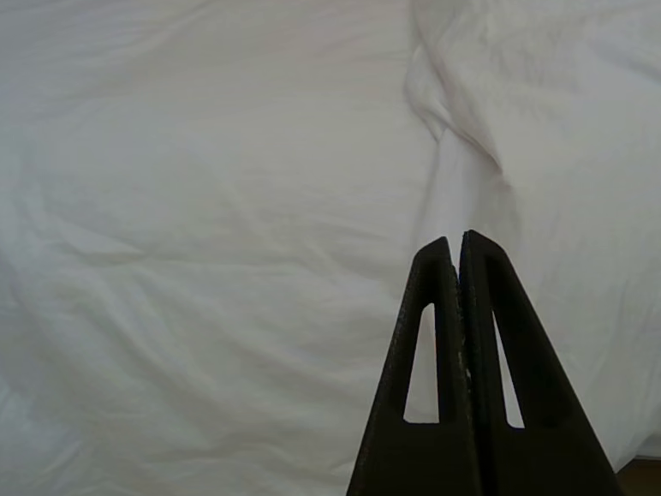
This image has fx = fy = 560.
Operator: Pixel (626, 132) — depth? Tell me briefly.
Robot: Looks like 35.2 centimeters.
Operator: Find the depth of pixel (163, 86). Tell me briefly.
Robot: Approximately 53.5 centimeters.
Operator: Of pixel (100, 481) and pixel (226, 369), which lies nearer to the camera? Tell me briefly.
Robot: Pixel (226, 369) sits closer.
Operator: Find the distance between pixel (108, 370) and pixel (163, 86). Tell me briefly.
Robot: 25.4 centimeters or so.
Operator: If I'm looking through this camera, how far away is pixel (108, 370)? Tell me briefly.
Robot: About 46.8 centimeters.
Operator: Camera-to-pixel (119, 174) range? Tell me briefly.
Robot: 46.5 centimeters, roughly.
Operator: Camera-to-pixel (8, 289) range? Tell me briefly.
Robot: 47.5 centimeters from the camera.
